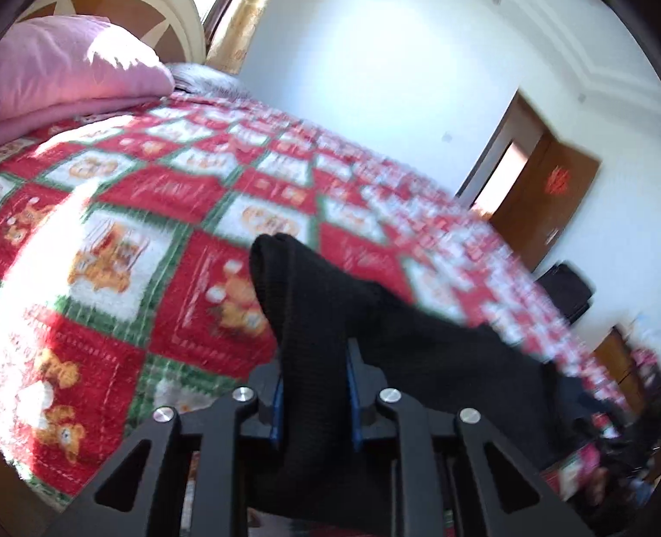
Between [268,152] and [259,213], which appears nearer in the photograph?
[259,213]

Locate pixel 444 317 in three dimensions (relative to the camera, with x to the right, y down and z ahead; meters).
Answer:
(0.116, 0.049, 0.247)

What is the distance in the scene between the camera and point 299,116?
2.057 m

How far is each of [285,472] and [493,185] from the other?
5208mm

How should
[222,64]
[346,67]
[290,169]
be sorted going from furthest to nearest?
1. [346,67]
2. [222,64]
3. [290,169]

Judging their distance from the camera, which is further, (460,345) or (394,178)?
(394,178)

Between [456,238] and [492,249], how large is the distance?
0.306m

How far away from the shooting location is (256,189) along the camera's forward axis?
0.270m

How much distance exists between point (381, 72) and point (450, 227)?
2.012 meters

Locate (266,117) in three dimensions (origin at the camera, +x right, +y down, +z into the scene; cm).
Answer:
(-21.6, -53.3, 80.4)

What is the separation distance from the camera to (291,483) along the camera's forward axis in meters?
0.068

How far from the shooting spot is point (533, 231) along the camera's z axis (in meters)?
2.241

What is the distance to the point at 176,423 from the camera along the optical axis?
0.057 metres

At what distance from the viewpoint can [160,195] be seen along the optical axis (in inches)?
7.16

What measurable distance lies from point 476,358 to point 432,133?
8.370 ft

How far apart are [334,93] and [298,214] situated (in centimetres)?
224.4

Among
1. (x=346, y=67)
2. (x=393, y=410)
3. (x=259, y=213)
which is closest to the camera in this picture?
(x=393, y=410)

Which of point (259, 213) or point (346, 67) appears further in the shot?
point (346, 67)

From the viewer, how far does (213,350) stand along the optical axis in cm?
12.2

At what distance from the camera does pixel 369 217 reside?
36.5cm

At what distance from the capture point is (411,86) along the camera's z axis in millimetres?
1913

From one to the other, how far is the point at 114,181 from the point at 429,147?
8.597 ft

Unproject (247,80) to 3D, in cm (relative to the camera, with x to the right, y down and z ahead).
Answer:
(-69.1, -165.1, 180.0)
